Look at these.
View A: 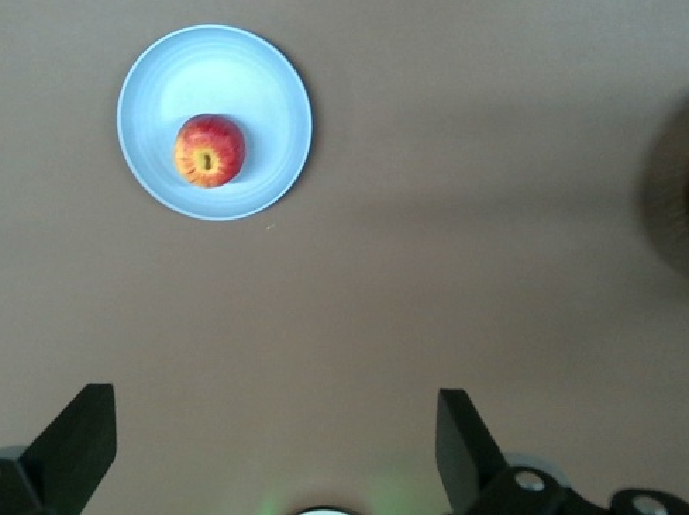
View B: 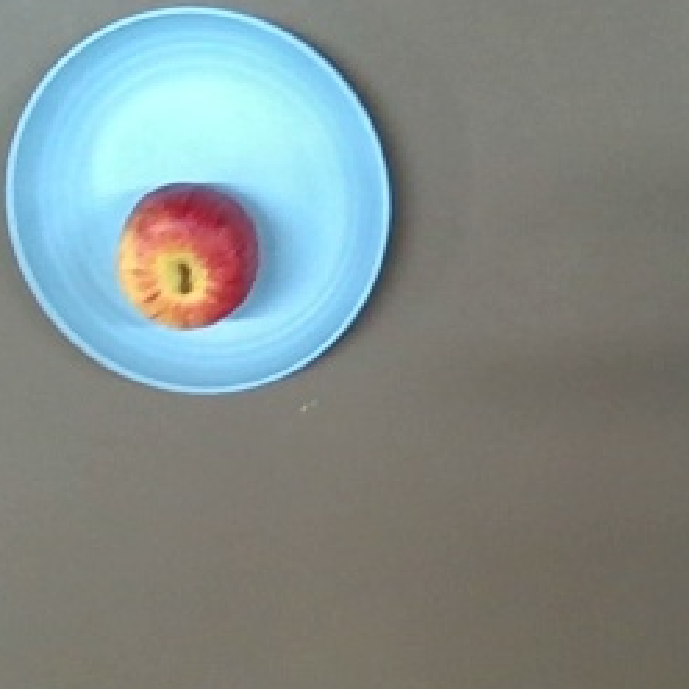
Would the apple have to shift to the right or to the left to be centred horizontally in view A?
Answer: Right.
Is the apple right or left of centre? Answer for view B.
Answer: Left.
